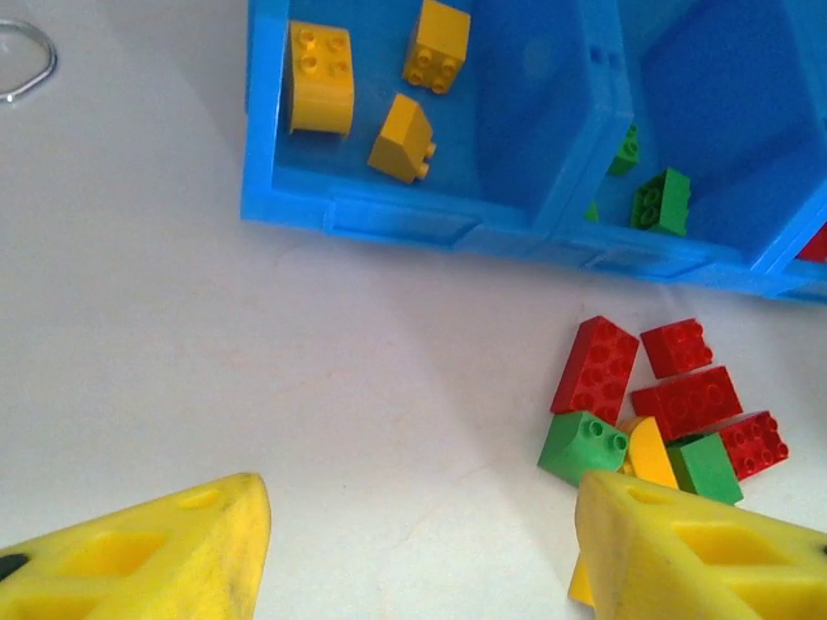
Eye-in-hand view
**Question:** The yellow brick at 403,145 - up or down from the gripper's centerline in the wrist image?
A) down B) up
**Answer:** B

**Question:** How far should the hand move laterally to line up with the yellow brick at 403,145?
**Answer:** 0.3 inches to the left

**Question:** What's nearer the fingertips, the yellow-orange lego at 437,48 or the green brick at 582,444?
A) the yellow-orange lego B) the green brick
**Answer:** B

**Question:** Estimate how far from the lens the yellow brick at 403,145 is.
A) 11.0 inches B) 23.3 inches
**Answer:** A

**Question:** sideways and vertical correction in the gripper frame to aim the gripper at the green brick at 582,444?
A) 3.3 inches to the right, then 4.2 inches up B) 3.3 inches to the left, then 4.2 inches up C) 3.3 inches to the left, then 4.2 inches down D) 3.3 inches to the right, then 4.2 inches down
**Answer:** D

